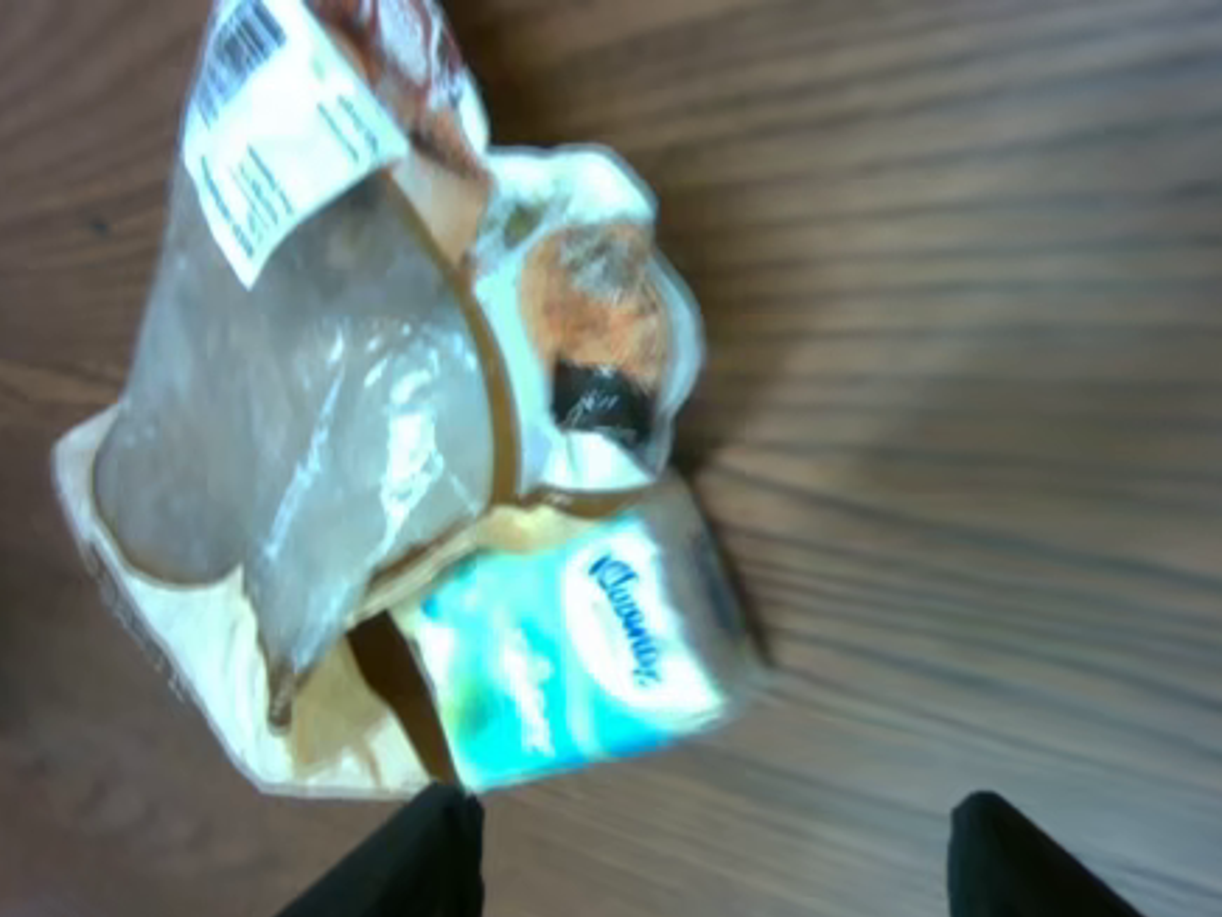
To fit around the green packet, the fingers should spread 0.046 meters.
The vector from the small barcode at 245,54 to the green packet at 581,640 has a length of 0.124 meters.
